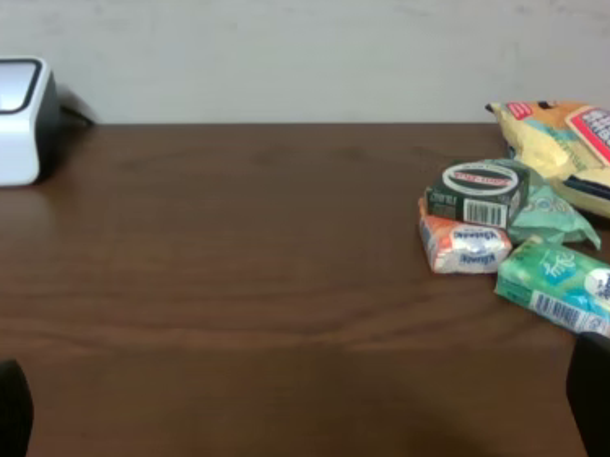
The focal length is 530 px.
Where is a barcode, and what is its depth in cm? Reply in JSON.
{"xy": [487, 213], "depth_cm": 38.4}
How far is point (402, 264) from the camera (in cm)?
39.6
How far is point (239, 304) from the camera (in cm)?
35.6
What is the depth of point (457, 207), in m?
0.393
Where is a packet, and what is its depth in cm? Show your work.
Position in the image: (573, 288)
Opposite edges: (552, 321), (580, 253)
Span in pixels = √((580 − 552)² + (321 − 253)²) = 74 px
Actual span ≈ 5.0 cm
Distance from the camera = focal length × actual span ÷ span in pixels = 530 × 5.0 ÷ 74 = 35.8 cm
